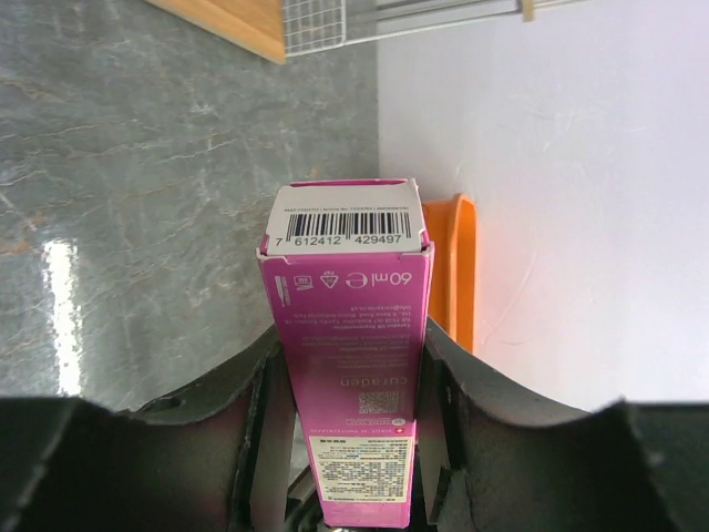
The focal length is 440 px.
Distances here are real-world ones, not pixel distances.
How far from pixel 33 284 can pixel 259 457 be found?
226 millimetres

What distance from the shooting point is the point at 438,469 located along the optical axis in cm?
8.6

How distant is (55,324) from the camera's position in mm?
246

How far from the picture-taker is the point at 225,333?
0.389 metres

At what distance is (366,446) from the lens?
5.53 inches

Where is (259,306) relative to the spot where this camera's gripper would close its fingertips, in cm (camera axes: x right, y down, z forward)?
(-10.1, 2.1, 29.1)

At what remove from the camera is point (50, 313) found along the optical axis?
243mm

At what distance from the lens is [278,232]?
9.7 cm

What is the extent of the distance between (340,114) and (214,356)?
399 mm

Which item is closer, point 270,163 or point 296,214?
point 296,214

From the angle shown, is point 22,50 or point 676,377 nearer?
point 22,50

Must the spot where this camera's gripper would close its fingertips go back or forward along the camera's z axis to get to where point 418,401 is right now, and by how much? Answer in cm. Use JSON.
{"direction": "back", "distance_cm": 3.8}

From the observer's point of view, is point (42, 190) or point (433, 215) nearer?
point (42, 190)

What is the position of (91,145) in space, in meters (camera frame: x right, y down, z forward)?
(-0.166, -0.075, 0.264)

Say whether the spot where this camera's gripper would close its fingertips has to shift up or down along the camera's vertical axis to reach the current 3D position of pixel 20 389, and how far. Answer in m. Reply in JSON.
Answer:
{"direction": "down", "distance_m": 0.047}

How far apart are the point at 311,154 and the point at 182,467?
0.519 metres

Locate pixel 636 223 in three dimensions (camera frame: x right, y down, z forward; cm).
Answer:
(45.4, -7.3, 70.8)

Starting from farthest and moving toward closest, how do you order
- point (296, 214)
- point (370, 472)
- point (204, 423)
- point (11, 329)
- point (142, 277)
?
point (142, 277), point (11, 329), point (370, 472), point (296, 214), point (204, 423)

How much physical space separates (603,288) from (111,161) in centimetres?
74.7

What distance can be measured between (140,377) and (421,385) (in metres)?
0.259

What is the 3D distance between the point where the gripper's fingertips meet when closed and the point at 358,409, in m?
0.031

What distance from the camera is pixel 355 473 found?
15.2 centimetres

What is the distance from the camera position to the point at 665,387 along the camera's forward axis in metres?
0.730

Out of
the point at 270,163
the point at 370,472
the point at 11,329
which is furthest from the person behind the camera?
the point at 270,163

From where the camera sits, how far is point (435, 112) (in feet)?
2.593

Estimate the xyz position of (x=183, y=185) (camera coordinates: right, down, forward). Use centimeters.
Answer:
(-13.8, -6.4, 33.7)

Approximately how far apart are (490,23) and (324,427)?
0.801m
